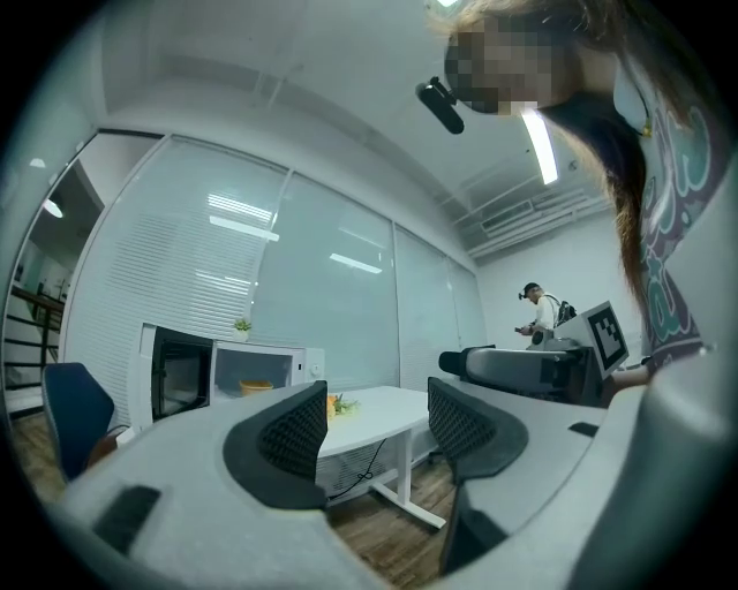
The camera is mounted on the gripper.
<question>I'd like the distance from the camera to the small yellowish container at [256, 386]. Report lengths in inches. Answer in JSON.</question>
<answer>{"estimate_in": 19.4}</answer>
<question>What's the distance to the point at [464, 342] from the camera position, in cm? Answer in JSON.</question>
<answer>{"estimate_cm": 202.6}</answer>
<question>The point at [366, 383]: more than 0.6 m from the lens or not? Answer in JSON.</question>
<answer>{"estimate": true}</answer>
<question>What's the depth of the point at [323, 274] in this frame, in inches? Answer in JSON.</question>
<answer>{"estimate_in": 43.6}</answer>
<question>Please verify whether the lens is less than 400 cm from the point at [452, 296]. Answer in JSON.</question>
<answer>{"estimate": true}</answer>
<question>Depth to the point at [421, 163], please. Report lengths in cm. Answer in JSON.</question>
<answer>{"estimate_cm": 192.0}</answer>
